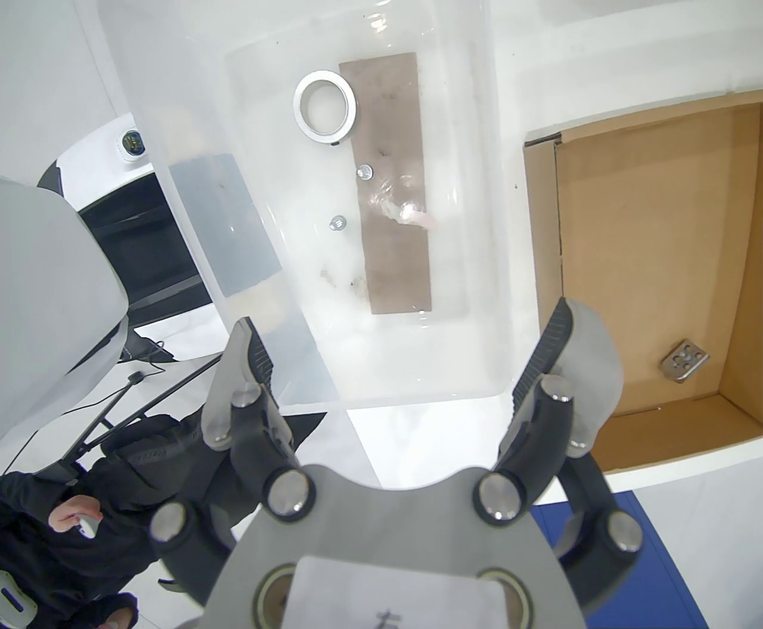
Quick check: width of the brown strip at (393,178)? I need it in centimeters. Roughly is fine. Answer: 6 centimeters
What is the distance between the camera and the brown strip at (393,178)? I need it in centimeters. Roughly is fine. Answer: 24 centimeters
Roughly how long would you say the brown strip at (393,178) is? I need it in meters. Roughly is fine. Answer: 0.22 meters
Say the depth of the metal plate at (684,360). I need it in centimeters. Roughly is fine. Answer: 28 centimeters
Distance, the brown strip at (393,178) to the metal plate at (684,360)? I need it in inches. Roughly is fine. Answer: 13 inches
